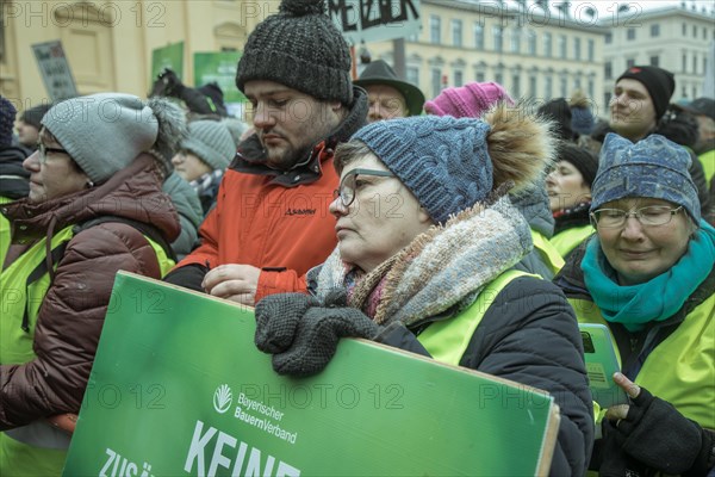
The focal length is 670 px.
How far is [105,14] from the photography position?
63.7 feet

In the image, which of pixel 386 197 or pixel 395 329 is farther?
pixel 386 197

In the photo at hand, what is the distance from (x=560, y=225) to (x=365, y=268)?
2.05 metres

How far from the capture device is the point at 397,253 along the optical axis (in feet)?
5.63

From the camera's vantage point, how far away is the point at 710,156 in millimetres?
5336

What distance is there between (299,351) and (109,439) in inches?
30.8

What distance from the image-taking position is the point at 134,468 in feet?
5.70

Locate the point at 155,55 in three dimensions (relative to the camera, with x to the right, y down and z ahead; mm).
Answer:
(-2980, -2698, 9836)

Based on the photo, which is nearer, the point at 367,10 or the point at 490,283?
the point at 490,283

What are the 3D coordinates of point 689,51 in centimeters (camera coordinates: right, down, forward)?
(2901, -1630, 5828)

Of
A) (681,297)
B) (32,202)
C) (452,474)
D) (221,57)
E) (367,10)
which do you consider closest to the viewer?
(452,474)

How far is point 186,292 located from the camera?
1.79m

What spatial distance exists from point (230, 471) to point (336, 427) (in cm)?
32

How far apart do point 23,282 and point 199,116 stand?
382 centimetres

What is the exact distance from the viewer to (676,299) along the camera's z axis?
6.98ft

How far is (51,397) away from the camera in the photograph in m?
2.17

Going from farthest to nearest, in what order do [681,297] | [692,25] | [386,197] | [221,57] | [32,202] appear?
[692,25] > [221,57] > [32,202] > [681,297] > [386,197]

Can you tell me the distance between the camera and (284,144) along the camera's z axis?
7.74 ft

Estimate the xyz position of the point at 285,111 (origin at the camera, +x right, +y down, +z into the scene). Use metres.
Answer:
(-0.25, -0.45, 2.36)

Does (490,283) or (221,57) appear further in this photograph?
(221,57)

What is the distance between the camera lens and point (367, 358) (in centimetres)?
136

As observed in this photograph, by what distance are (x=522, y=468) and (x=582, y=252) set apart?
1.55 meters

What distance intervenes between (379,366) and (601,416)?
3.50ft
